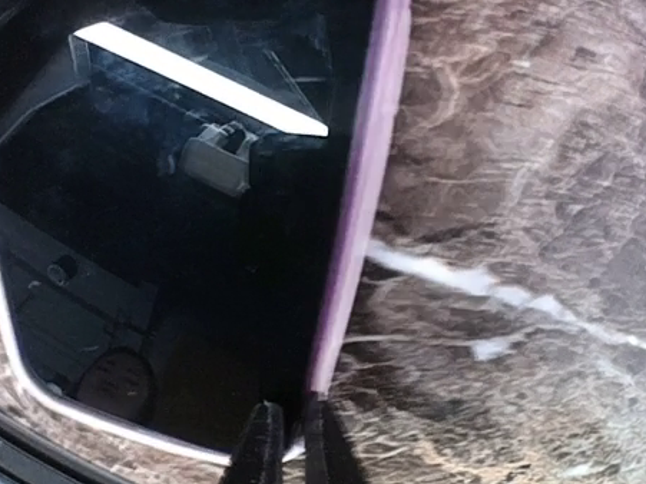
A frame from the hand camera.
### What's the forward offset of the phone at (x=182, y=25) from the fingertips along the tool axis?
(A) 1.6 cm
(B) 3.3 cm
(A)

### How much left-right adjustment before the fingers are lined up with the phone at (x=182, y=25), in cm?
Left by 1.8 cm.

